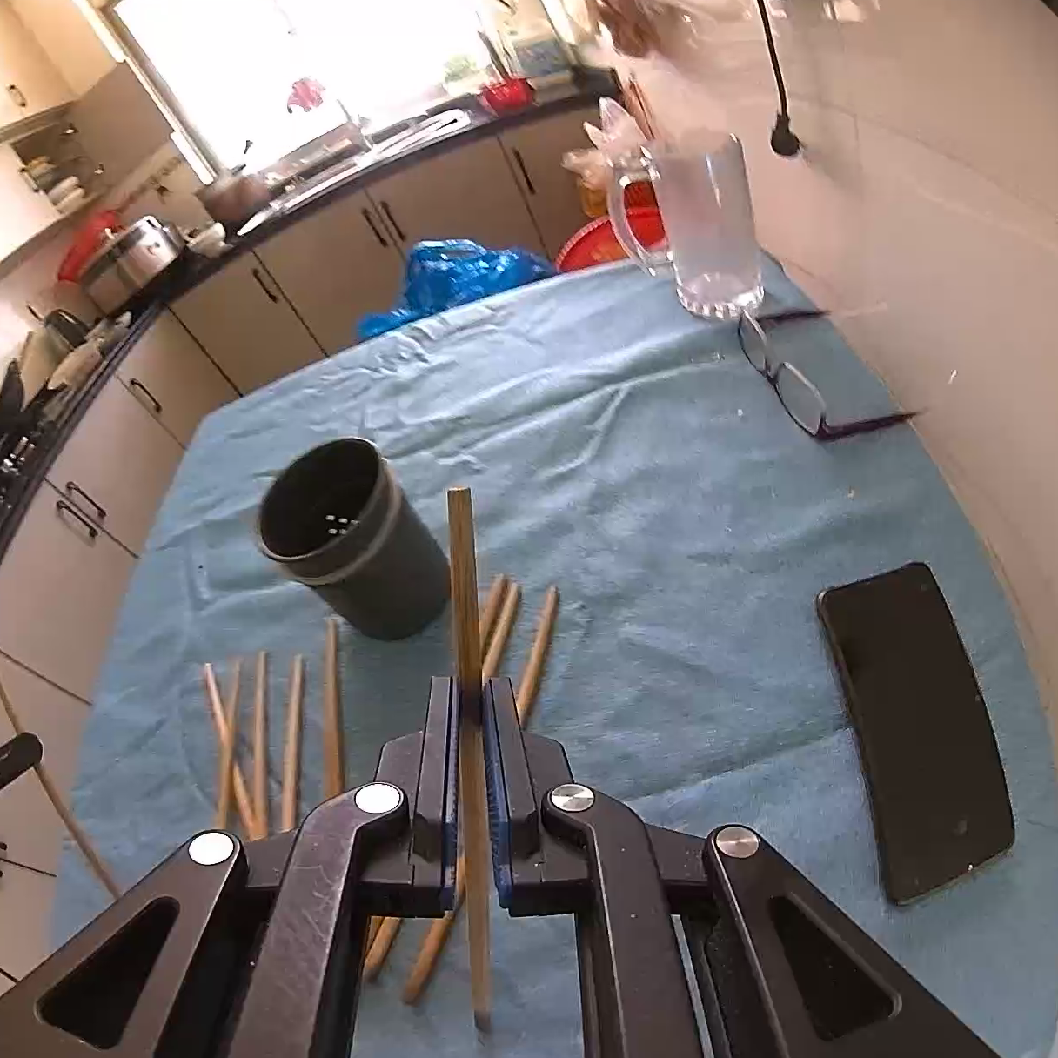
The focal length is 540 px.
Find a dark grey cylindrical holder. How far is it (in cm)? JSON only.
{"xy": [395, 570], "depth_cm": 28.4}
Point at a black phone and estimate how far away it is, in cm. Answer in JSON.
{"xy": [907, 618], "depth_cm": 19.8}
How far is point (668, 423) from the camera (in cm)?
33.9
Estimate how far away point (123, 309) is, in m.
1.315
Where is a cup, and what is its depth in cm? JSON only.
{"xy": [695, 174], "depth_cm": 29.2}
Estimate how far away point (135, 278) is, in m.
1.243
